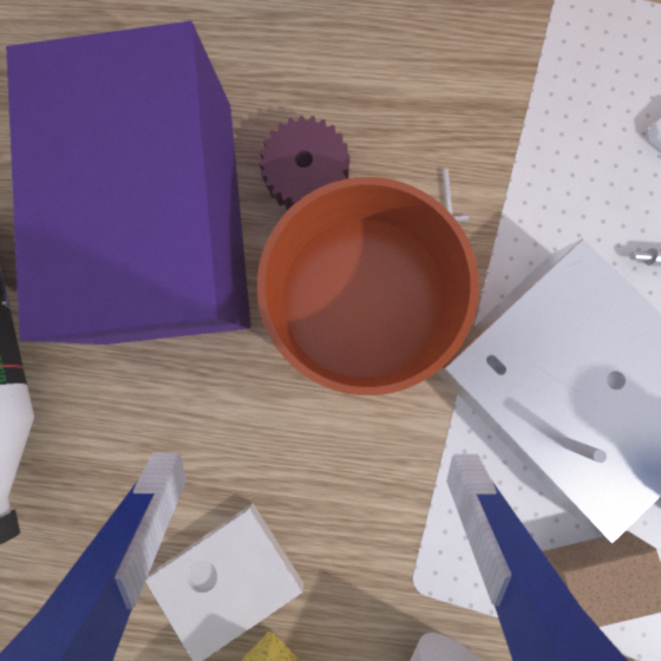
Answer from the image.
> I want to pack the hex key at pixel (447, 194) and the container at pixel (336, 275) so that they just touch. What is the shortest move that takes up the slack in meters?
Roughly 0.017m.
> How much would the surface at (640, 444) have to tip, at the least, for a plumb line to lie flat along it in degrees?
Roughly 90 deg.
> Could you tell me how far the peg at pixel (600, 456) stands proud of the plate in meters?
Roughly 0.026m.
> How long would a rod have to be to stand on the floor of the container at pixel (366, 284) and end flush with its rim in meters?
Roughly 0.044m.
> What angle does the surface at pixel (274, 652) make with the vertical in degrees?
Roughly 0 deg.
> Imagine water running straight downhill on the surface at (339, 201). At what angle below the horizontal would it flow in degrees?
Roughly 88 deg.
